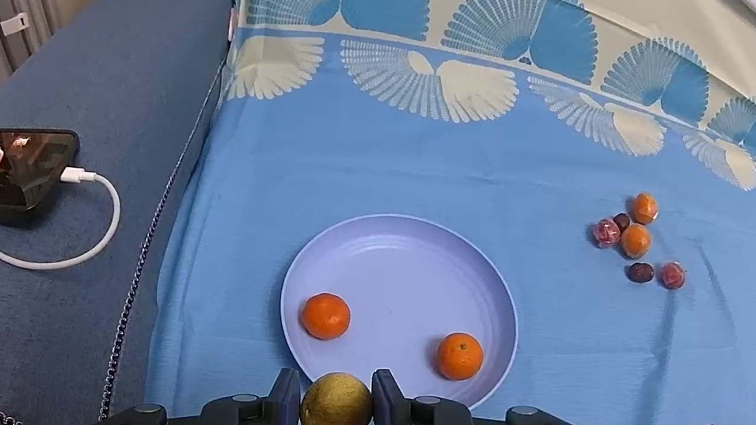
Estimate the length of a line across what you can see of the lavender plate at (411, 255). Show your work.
Actual size ~ 20.2 cm
Edge pixels: (283, 284), (517, 325)
Size in pixels = sqrt((517 - 283)**2 + (325 - 284)**2) = 238 px
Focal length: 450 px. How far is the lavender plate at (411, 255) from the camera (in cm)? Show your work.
Depth = focal length * actual size / size in pixels = 450 * 20.2 / 238 = 38.2 cm
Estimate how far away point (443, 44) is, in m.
0.608
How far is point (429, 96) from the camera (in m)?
0.580
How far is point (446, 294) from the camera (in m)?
0.391
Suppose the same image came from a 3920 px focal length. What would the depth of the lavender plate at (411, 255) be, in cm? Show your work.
Depth = focal length * actual size / size in pixels = 3920 * 20.2 / 238 = 332.7 cm
